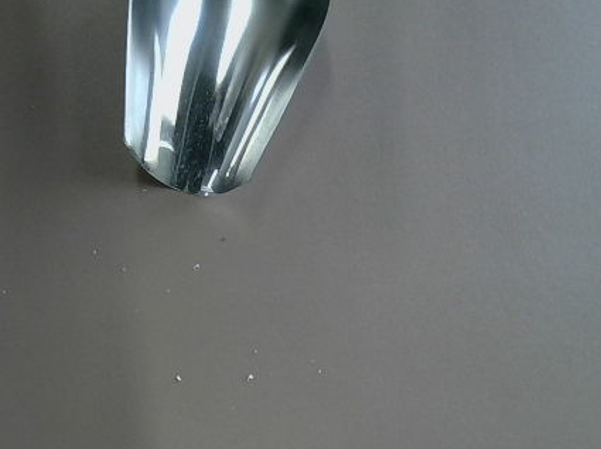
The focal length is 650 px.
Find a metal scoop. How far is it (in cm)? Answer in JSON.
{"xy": [217, 78], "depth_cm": 33.5}
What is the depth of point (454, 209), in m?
0.36
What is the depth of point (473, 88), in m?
0.35
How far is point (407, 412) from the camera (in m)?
0.36
